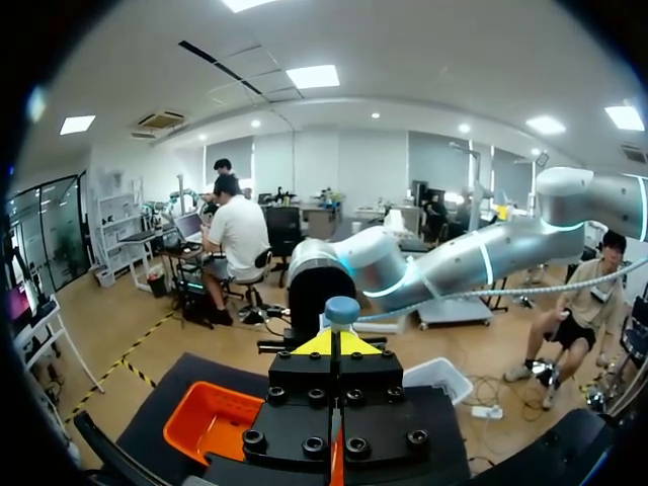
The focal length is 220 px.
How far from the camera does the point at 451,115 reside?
2.72 m

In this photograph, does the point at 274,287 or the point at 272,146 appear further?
the point at 272,146

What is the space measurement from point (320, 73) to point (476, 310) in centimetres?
312.4

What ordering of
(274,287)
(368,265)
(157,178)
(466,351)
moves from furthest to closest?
(157,178) → (274,287) → (466,351) → (368,265)

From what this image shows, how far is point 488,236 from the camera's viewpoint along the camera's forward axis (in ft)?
0.95

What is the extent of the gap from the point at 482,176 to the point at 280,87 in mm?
4989

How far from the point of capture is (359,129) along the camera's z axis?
4.26 metres

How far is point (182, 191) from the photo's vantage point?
216.9 cm

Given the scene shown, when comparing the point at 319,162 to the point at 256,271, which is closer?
the point at 256,271

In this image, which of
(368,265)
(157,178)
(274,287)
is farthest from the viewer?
(157,178)

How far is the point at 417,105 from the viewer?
8.455 feet

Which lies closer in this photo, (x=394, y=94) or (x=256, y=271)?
(x=256, y=271)

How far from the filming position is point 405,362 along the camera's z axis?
1.34 metres

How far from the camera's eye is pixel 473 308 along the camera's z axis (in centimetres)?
175.4

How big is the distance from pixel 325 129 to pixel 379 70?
8.371 feet

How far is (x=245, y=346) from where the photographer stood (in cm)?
149.6

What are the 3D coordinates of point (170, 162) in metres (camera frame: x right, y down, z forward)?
(-4.062, -2.256, 3.851)

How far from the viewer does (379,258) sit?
334mm

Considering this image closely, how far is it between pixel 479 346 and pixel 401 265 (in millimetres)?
1690

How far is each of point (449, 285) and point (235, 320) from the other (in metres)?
1.96

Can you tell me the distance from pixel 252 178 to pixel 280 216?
8.883 feet

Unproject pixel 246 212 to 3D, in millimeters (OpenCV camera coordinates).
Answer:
(-653, -306, 1500)

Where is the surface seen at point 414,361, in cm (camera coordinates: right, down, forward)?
(58.7, 79.3, 134.5)
